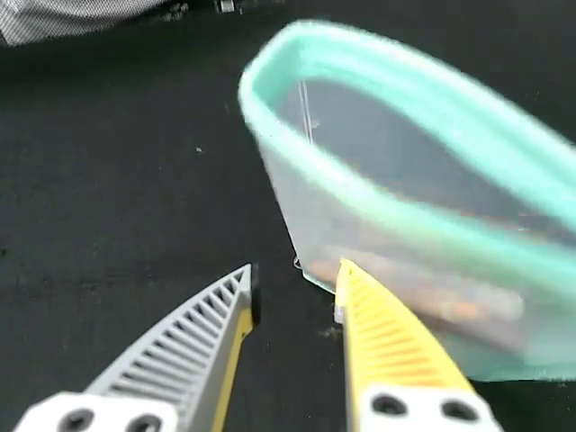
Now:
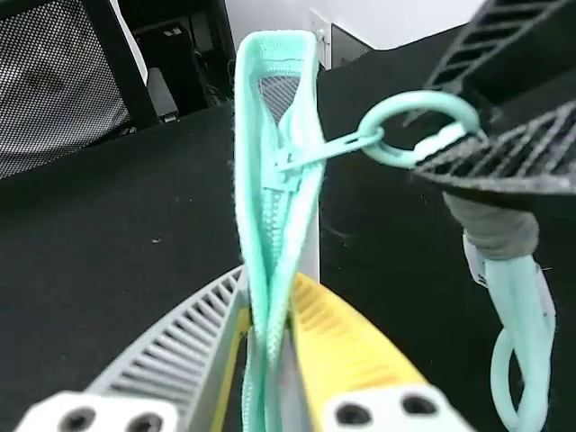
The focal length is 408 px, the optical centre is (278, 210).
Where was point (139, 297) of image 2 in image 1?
[174, 207]
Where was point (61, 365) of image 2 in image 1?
[91, 258]
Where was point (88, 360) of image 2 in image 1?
[118, 259]
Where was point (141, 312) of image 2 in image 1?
[175, 223]
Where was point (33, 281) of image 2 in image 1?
[69, 164]
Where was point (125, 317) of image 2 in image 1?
[159, 224]
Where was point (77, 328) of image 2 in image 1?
[110, 225]
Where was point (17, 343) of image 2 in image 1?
[48, 225]
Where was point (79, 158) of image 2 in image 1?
[127, 35]
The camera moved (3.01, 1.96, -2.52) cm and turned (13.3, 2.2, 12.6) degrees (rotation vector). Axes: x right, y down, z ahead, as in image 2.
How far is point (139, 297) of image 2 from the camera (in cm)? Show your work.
Match in image 1: (174, 207)
Lens distortion: small
Corrected for the turn = (174, 207) rotated by (-13.3, -2.2, -12.6) degrees = (166, 329)
Shift in y = 329 - 297 = 32 px
Pixels from centre = 329 - 210 = 119 px
Depth = (focal length × move down - pixels from centre × move ahead) / shift = (408 × 1.96 - 119 × (-2.52)) / 32 = (799.68 - (-299.88)) / 32 = 1099.56 / 32 = 34.4 cm
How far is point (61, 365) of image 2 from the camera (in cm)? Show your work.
Match in image 1: (91, 258)
Lens distortion: small
Corrected for the turn = (91, 258) rotated by (-13.3, -2.2, -12.6) degrees = (85, 406)
Shift in y = 406 - 365 = 41 px
Pixels from centre = 406 - 210 = 196 px
Depth = (focal length × move down - pixels from centre × move ahead) / shift = (408 × 1.96 - 196 × (-2.52)) / 41 = (799.68 - (-493.92)) / 41 = 1293.6 / 41 = 31.6 cm
